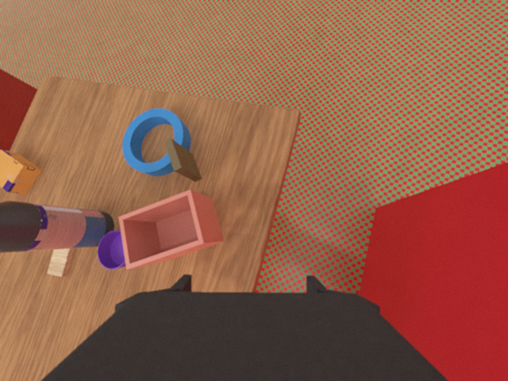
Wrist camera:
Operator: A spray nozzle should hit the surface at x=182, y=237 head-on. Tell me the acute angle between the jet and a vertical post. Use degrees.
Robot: 0
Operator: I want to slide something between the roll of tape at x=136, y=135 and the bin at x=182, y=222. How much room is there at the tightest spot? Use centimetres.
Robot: 6.3
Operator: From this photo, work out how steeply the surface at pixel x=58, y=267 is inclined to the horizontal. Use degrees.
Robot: 0
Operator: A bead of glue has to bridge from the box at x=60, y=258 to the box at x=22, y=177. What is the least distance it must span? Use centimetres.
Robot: 12.6
